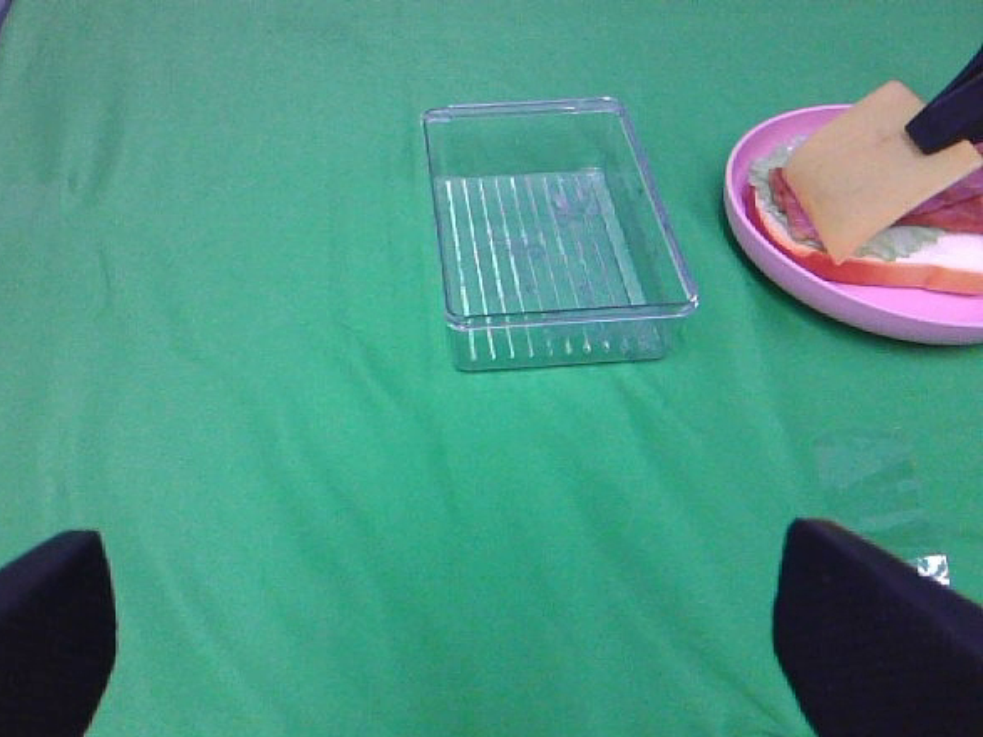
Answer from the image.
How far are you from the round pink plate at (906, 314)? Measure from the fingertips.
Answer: 421 mm.
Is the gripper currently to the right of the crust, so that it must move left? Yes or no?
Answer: No.
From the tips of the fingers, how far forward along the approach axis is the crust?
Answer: 370 mm.
